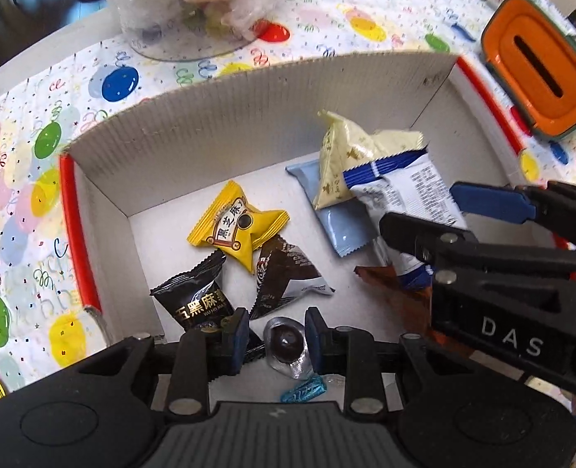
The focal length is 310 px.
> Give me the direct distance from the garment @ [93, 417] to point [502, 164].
No garment in this image
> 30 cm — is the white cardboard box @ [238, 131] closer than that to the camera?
Yes
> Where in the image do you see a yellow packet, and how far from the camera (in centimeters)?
[238, 226], 21.0 cm
